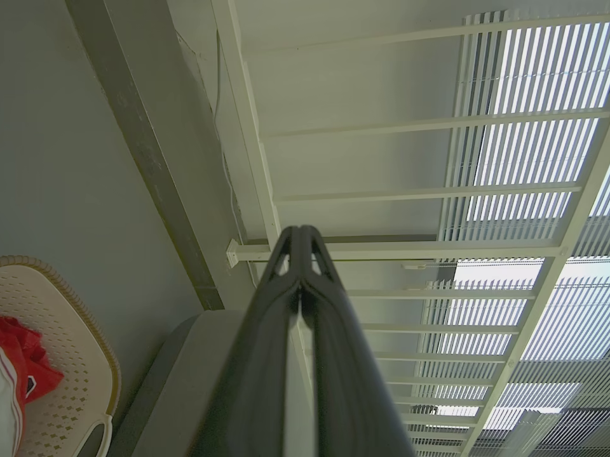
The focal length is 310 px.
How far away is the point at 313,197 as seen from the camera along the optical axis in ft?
2.768

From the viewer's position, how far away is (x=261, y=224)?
45.00 inches

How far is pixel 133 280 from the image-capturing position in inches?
25.39

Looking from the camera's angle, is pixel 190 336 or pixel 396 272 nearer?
pixel 190 336

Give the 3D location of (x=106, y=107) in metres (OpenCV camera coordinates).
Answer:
(-0.392, -0.240, 0.574)

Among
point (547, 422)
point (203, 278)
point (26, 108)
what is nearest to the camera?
point (26, 108)

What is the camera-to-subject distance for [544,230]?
0.925 meters

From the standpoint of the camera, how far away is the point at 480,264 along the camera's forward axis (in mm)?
1045

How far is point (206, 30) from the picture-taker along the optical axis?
76.2 centimetres

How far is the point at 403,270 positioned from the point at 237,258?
0.590 metres

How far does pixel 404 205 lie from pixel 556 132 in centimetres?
44.1

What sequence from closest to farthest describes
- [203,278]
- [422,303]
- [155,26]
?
[155,26] → [203,278] → [422,303]

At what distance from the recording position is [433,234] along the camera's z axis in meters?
1.096

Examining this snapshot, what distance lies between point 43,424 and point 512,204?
1115 millimetres

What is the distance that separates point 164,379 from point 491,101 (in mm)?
940

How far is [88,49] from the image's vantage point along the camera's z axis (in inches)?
20.46

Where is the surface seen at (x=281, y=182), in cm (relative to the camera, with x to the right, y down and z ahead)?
(-8.1, -16.3, 108.1)

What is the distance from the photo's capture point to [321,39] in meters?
0.804

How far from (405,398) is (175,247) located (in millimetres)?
1233

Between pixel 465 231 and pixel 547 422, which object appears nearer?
pixel 465 231

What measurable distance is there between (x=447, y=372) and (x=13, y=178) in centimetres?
149.3

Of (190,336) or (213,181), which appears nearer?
(190,336)

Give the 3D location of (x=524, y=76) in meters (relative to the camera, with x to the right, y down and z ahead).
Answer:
(0.496, -0.344, 0.692)
